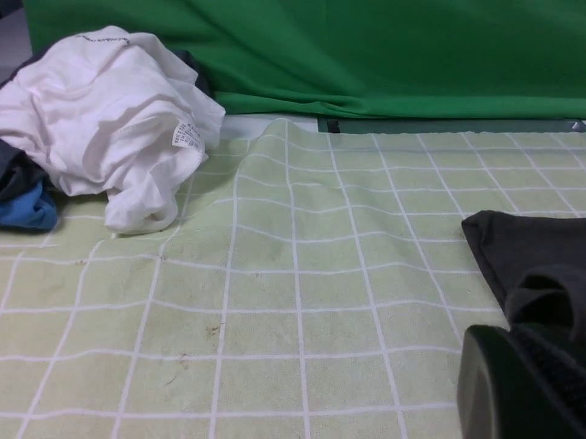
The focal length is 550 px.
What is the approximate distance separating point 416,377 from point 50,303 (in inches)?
8.84

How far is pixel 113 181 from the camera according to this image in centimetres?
43.2

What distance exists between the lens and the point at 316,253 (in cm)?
40.0

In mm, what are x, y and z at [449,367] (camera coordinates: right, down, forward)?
(88, 83, 308)

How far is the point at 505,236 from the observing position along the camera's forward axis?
410mm

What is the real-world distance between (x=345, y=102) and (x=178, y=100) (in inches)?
9.13

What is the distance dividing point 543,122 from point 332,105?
0.234 meters

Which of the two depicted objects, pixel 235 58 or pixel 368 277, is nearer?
pixel 368 277

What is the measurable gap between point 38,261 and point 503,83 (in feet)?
1.712

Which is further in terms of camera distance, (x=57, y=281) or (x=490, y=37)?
(x=490, y=37)

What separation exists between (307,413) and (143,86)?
30.0 cm

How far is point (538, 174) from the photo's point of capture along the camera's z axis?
516 millimetres

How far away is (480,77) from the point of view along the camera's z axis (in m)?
0.631

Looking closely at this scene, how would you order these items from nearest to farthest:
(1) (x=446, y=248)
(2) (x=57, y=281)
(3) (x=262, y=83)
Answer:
(2) (x=57, y=281), (1) (x=446, y=248), (3) (x=262, y=83)

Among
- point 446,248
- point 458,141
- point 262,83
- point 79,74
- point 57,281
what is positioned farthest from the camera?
point 262,83

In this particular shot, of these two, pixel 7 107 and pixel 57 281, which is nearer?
pixel 57 281

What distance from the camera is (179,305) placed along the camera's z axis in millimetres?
345

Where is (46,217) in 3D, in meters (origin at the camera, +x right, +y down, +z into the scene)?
(-0.185, -0.001, 0.415)

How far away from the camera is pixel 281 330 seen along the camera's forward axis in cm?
33.2

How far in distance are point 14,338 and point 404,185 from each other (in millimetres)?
329

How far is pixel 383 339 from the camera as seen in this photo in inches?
12.83

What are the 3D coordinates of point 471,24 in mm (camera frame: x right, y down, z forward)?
(192, -211, 600)

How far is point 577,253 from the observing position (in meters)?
0.398
